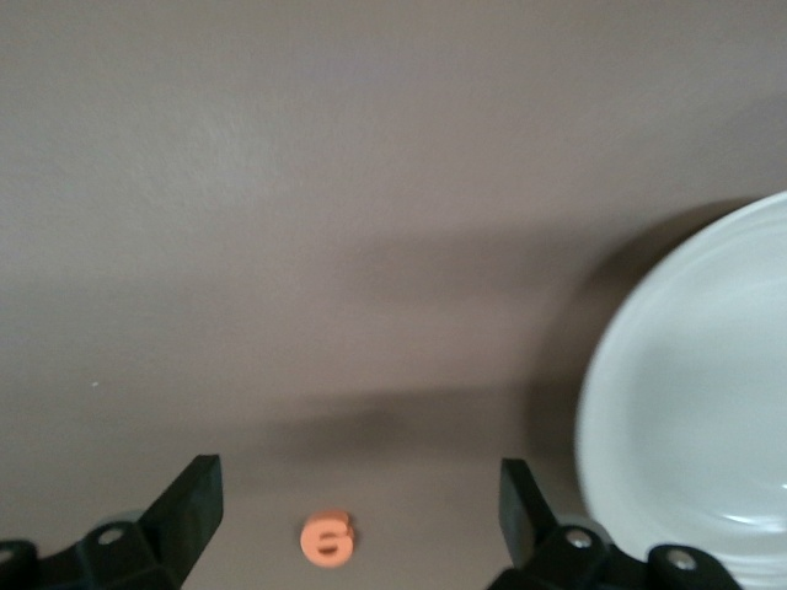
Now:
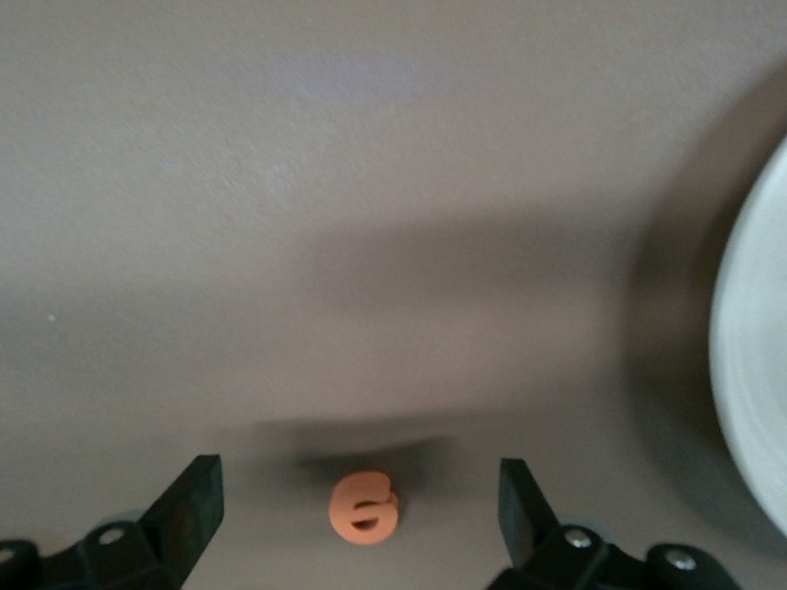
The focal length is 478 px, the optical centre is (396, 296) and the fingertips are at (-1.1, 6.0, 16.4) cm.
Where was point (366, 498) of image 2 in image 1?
[329, 531]
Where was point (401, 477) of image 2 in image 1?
[357, 514]
